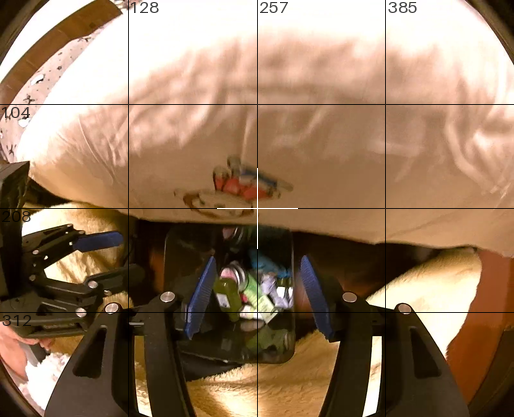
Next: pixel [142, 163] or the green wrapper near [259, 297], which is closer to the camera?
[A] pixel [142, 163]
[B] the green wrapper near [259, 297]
A
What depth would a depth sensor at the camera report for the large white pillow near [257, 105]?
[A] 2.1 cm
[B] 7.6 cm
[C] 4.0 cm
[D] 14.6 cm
B
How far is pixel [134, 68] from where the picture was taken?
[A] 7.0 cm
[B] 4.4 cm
A
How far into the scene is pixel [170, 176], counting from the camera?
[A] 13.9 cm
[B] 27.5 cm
A
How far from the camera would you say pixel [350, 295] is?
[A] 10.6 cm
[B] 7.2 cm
B
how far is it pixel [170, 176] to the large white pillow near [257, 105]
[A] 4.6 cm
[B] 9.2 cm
B
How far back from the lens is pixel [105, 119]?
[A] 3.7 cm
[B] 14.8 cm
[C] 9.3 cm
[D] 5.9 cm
C
